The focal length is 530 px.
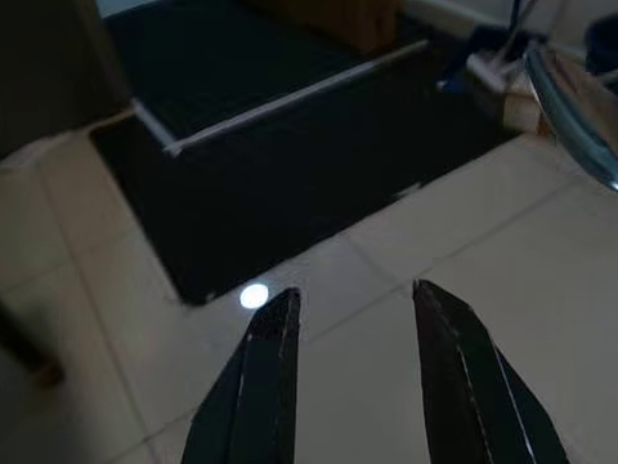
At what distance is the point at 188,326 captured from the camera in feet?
3.43

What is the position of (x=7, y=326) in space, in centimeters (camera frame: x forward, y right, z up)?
(87.7, -50.5, -15.8)

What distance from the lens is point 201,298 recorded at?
1.10m

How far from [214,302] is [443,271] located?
47.3 cm

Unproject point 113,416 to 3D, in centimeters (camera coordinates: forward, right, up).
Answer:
(92.8, -34.5, -32.7)

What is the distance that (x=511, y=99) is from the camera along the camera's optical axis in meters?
1.34

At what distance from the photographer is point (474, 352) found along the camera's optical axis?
0.266ft

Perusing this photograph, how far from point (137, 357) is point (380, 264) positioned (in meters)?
0.52

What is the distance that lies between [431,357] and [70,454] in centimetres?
97.1

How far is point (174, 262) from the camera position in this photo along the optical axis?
1.18 meters

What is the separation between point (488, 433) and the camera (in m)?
0.07

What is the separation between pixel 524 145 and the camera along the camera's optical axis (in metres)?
1.32

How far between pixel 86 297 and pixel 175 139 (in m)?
0.58

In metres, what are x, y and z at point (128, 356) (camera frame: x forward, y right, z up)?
(1.015, -0.349, -0.240)

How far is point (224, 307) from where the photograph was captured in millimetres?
1070

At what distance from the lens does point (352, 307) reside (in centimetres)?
102.8
